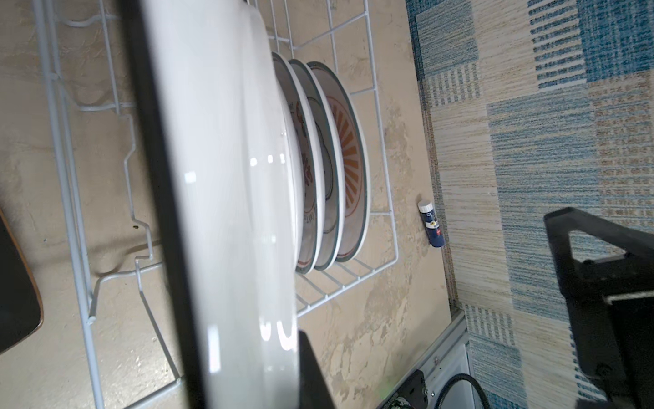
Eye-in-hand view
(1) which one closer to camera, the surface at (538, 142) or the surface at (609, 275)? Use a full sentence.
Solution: The surface at (538, 142) and the surface at (609, 275) differ in depth, and the closer of them is the surface at (609, 275).
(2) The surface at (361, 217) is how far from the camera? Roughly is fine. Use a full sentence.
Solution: The surface at (361, 217) has a depth from the camera of 26 cm.
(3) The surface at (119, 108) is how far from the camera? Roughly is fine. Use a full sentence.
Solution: The image puts the surface at (119, 108) at a depth of 27 cm.
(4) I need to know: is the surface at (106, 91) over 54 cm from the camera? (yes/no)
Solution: No.
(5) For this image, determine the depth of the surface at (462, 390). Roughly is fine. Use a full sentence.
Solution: The surface at (462, 390) is at a depth of 79 cm.
